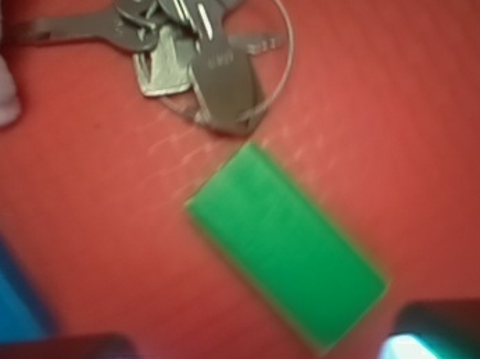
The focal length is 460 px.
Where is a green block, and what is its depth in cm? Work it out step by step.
Pixel: (286, 246)
Edge pixels: (217, 172), (358, 322)
Apparent size = √((358 − 217)² + (322 − 172)²) = 206 px
Physical size ≈ 6.3 cm
Depth = focal length × physical size / apparent size = 460 × 6.3 / 206 = 14.1 cm
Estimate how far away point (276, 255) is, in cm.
13.9
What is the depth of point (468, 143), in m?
0.157
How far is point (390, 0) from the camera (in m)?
0.158
